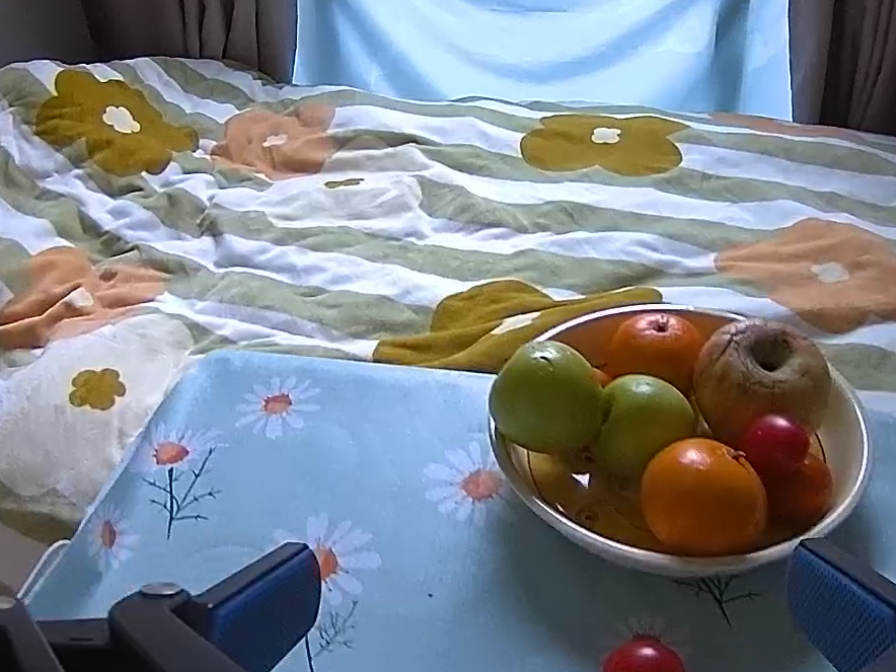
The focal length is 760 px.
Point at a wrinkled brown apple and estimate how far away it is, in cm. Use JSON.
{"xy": [760, 373], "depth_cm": 36.3}
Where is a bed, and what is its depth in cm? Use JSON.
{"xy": [464, 204], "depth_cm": 104.3}
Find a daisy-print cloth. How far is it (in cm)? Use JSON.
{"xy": [383, 488], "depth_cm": 39.0}
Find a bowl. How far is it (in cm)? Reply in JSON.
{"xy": [854, 462], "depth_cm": 36.1}
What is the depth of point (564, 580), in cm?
34.4
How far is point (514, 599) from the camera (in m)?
0.336
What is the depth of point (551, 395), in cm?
35.0
